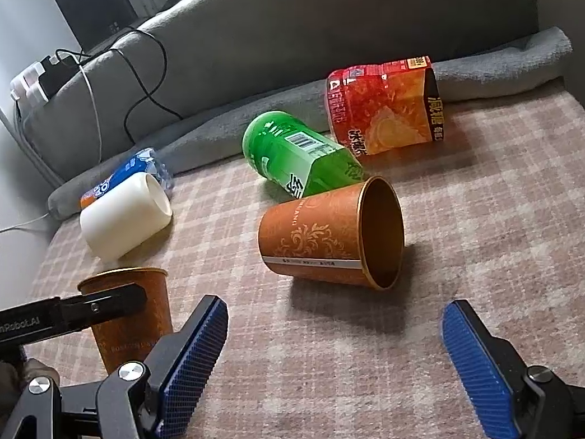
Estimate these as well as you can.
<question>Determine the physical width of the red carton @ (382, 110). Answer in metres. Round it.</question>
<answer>roughly 0.09 m</answer>
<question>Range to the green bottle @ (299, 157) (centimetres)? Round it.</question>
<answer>roughly 27 cm</answer>
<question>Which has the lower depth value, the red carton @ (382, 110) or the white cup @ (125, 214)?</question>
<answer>the red carton</answer>
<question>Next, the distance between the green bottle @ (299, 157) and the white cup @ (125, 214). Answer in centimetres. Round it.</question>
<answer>roughly 21 cm</answer>
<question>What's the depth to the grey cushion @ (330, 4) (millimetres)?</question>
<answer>roughly 330 mm</answer>
